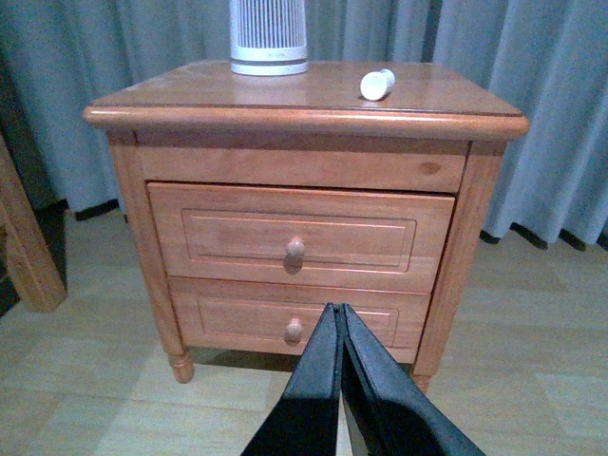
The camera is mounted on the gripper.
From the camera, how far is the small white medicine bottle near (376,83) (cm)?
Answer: 42.6 cm
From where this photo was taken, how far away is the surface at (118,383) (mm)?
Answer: 694 mm
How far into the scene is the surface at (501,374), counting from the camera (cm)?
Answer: 71.4 cm
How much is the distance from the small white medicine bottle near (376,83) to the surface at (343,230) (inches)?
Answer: 7.1 in
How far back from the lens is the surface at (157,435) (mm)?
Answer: 609 mm
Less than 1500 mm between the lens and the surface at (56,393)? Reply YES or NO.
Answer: YES
